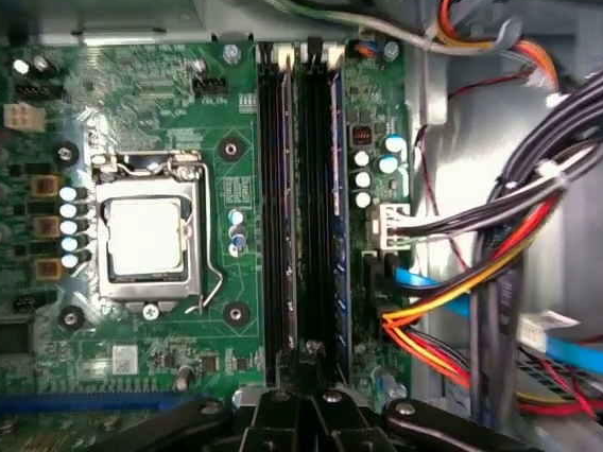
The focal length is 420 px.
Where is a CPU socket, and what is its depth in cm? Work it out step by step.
Position in the image: (150, 212)
Edges: (148, 174), (148, 301)
Size in pixels = 301 - 174 = 127 px
Actual size ≈ 5.7 cm
Depth = focal length * actual size / size in pixels = 420 * 5.7 / 127 = 18.9 cm
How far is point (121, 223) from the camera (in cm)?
18.5
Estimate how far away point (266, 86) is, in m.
0.188
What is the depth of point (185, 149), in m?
0.191
